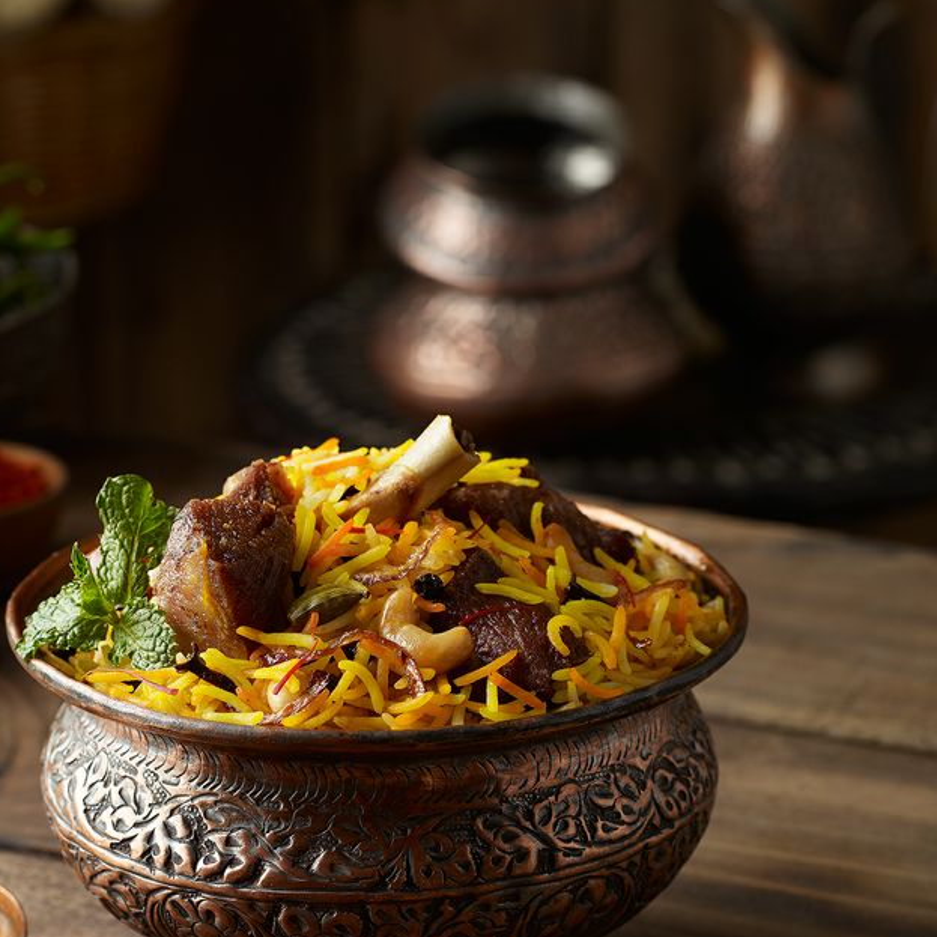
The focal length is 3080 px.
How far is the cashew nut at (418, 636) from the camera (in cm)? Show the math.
Opposite edges: (384, 601), (467, 662)
Real span ≈ 2.2 cm
Apparent span = √((467 − 384)² + (662 − 601)²) = 103 px
Depth = focal length × real span ÷ apparent span = 3080 × 2.2 ÷ 103 = 65.8 cm
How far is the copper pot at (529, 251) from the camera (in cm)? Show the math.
Opposite edges: (529, 77), (529, 422)
Real span ≈ 14.1 cm
Apparent span = 422 − 77 = 345 px
Depth = focal length × real span ÷ apparent span = 3080 × 14.1 ÷ 345 = 125.9 cm
